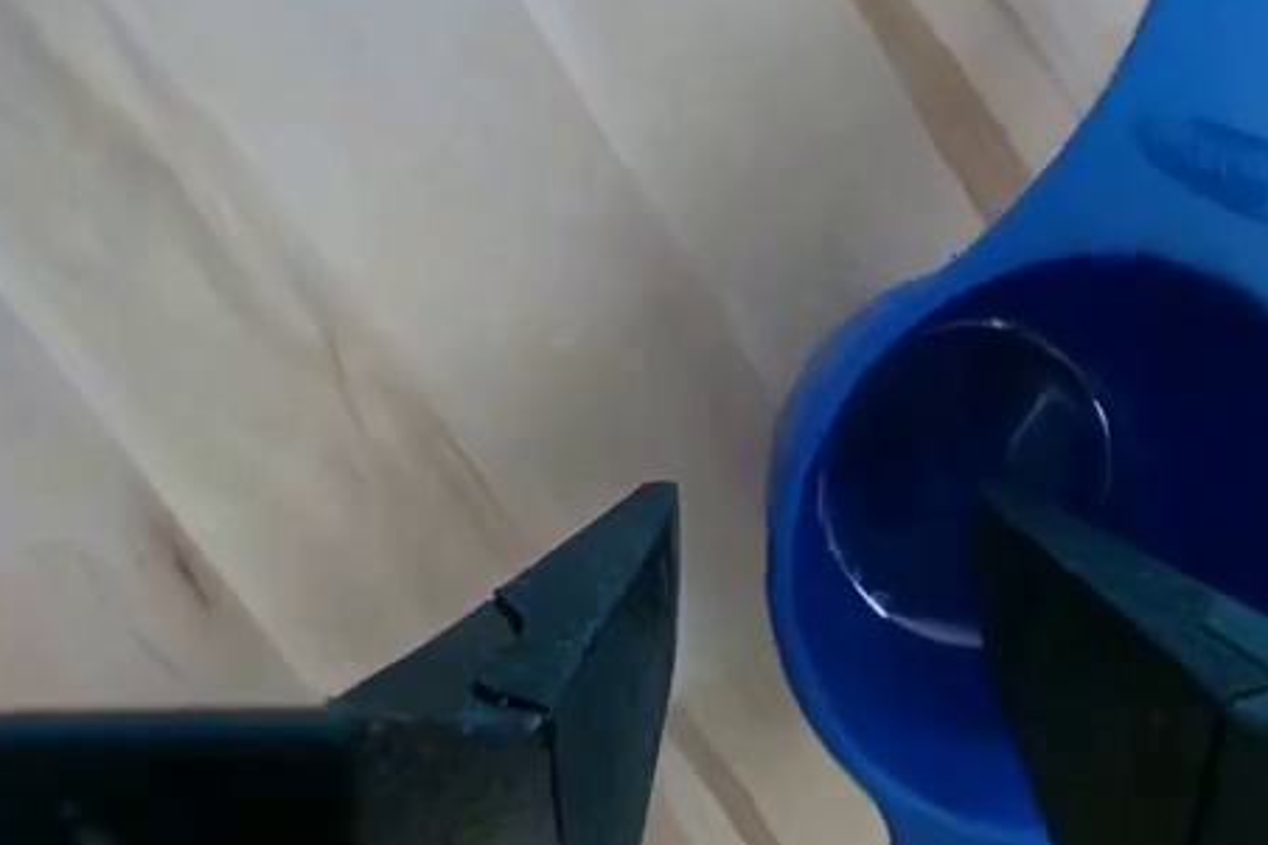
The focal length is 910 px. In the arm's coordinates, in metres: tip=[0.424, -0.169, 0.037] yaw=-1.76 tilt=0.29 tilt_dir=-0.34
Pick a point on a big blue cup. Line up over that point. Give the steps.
Big blue cup: pixel (1171, 273)
Where the gripper would land: (808, 462)
Error right in the picture ≈ 0.039 m
Error up in the picture ≈ 0.029 m
Picture right, in the arm's axes = (cos(yaw), sin(yaw)) = (cos(-1.76), sin(-1.76)) = (-0.188, -0.982)
Picture up, in the arm's axes = (-sin(yaw), cos(yaw)) = (0.982, -0.188)
Move = error right × picture right + error up × picture up = 0.039 × (-0.188, -0.982) + 0.029 × (0.982, -0.188) = (0.021, -0.044) m
Goal = tip + move = (0.424, -0.169) + (0.021, -0.044) = (0.445, -0.213) m
Distance to move = √(0.021² + (-0.044)²) = 0.049 m
Lined up before the move (within 0.02 m)? 0.049 ≥ 0.02, so no
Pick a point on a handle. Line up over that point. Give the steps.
Handle: pixel (1241, 116)
Where the gripper would land: (808, 462)
Error right in the picture ≈ 0.046 m
Error up in the picture ≈ 0.047 m
Picture right, in the arm's axes = (cos(yaw), sin(yaw)) = (cos(-1.76), sin(-1.76)) = (-0.188, -0.982)
Picture up, in the arm's axes = (-sin(yaw), cos(yaw)) = (0.982, -0.188)
Move = error right × picture right + error up × picture up = 0.046 × (-0.188, -0.982) + 0.047 × (0.982, -0.188) = (0.038, -0.054) m
Goal = tip + move = (0.424, -0.169) + (0.038, -0.054) = (0.462, -0.223) m
Distance to move = √(0.038² + (-0.054)²) = 0.066 m
Lined up before the move (within 0.02 m)? 0.066 ≥ 0.02, so no
